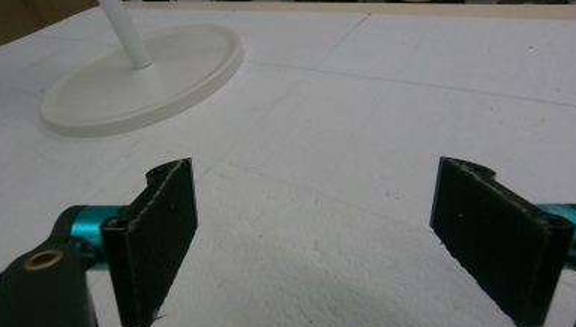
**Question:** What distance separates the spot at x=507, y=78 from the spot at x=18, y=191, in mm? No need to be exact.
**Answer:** 355 millimeters

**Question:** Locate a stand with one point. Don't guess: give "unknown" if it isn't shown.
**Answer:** x=143, y=75

